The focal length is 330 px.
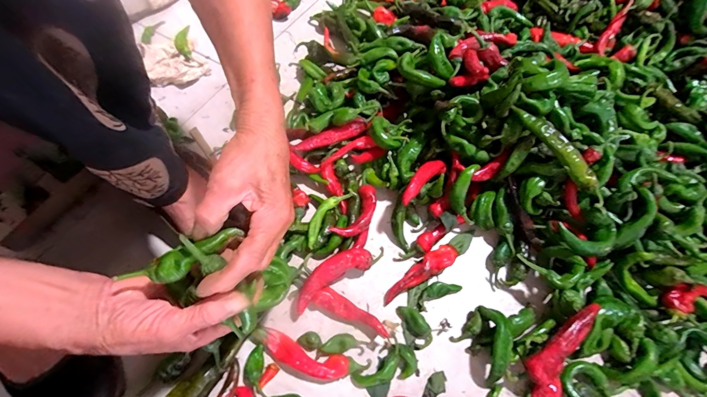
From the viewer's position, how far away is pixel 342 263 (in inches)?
16.09

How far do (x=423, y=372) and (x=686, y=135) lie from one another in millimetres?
503

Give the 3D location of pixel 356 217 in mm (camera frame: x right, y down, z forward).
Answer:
(4, 26, 453)

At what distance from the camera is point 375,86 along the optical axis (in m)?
0.490

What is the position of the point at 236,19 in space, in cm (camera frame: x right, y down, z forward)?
(-9.7, -14.8, 27.0)

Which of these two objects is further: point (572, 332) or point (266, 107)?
point (572, 332)

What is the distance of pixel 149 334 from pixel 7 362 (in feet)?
0.740

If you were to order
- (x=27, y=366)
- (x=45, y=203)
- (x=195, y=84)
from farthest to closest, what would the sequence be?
(x=195, y=84) → (x=45, y=203) → (x=27, y=366)

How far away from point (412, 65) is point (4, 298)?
19.15 inches

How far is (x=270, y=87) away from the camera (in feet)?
0.919

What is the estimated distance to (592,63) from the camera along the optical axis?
50.7 cm

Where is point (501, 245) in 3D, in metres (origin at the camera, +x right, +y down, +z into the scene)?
(0.201, 0.064, 0.445)

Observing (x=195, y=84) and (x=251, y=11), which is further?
(x=195, y=84)

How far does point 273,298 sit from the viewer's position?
0.336m

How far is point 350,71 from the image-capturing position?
55.0cm

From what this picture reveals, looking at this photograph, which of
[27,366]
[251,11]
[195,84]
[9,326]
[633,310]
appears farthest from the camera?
[195,84]

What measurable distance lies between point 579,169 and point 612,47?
1.121 ft

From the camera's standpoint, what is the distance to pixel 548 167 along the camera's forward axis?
1.348 ft

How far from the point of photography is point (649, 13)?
1.829ft

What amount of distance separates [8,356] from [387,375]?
39.3 cm

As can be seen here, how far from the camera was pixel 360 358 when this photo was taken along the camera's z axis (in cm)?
39.3

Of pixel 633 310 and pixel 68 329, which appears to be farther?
pixel 633 310

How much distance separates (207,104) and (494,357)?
0.561 metres
